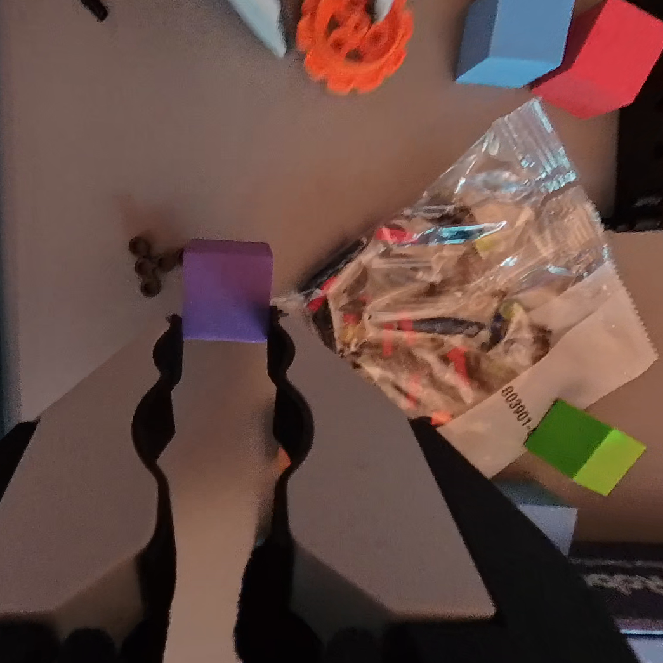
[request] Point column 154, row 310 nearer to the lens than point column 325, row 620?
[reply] no
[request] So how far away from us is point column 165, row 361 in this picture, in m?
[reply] approx. 0.112 metres
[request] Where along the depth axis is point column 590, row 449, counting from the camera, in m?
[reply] approx. 0.216 metres
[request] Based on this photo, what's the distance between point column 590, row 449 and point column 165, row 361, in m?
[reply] approx. 0.173 metres
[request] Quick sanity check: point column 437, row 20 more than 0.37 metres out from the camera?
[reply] no
